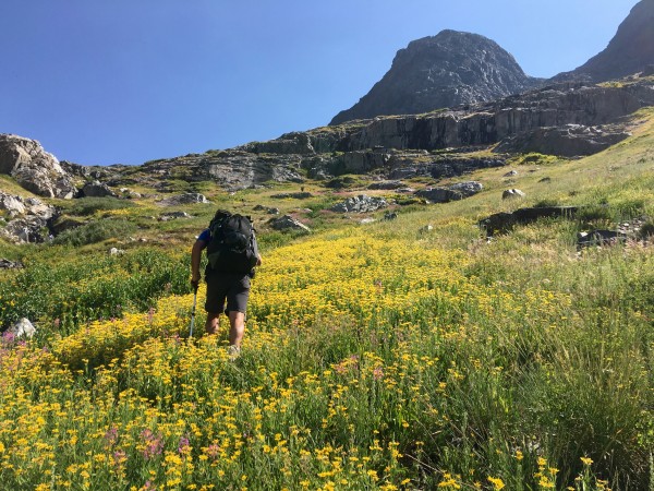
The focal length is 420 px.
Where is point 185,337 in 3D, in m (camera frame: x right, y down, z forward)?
(-2.26, 1.47, 6.68)

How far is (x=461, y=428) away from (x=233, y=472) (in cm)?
169

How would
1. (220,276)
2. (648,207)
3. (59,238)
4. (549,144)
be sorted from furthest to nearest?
(549,144) > (59,238) > (648,207) > (220,276)

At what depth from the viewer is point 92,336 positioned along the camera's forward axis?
6.53 m

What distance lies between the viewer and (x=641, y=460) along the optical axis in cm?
257

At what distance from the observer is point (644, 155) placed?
2955cm

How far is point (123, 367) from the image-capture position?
5246 mm

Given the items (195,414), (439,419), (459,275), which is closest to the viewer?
(439,419)

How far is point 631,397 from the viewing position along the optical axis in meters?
2.66

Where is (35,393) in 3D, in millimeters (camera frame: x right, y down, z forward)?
(-3369, 1707, 4824)

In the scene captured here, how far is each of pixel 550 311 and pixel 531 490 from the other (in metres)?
2.90

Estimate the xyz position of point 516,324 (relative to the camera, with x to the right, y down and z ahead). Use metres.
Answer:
(2.14, 0.89, 4.72)

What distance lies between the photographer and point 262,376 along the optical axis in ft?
14.4

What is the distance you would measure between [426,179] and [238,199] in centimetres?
3534

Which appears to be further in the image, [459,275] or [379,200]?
[379,200]

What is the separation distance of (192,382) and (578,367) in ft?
12.0

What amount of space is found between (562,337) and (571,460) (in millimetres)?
1570

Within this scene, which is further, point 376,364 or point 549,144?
point 549,144

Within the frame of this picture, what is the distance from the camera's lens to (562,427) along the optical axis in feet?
8.96

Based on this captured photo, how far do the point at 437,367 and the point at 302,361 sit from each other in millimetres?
1459

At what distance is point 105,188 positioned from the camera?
6378cm

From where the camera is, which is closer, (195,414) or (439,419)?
(439,419)

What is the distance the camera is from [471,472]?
2.64 meters
